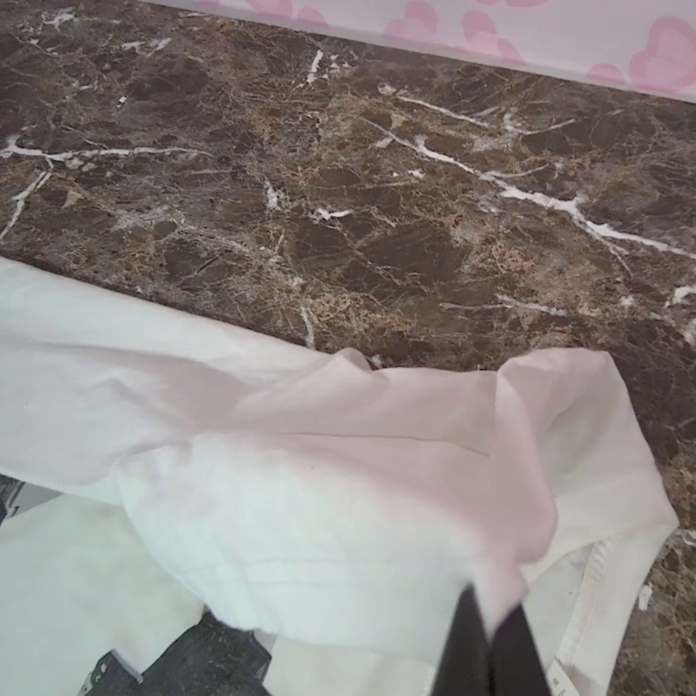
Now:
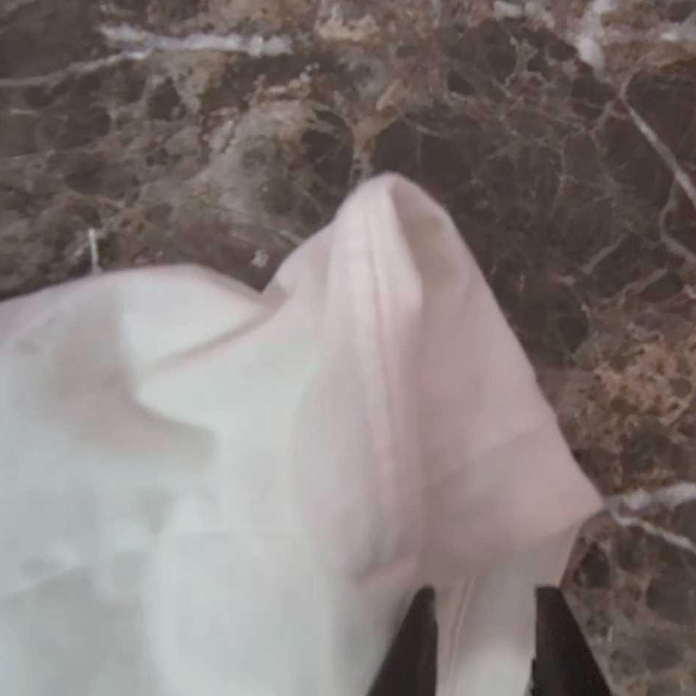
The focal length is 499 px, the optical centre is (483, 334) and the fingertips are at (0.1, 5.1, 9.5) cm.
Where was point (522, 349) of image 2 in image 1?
[648, 446]
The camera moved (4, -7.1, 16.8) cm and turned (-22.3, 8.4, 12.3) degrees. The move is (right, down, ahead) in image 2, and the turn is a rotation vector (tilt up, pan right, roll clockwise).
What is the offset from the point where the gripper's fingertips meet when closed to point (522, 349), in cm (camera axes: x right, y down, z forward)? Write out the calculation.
In image 1: (648, 446)
Lens distortion: small, but non-square pixels can throw off triangulation
Depth: about 12.6 cm
Right of the camera = (x - centre x) * depth / focal length = (522 - 483) * 12.6 / 499 = 1.0 cm
Down from the camera = (y - centre y) * depth / focal length = (349 - 334) * 12.6 / 499 = 0.4 cm
From the fingertips = (right, down, depth) - fingertips = (1.0, 0.4, 12.6) - (0.1, 5.1, 9.5) = (0.9, -4.7, 3.1) cm
Is that point where the fingertips would close? no
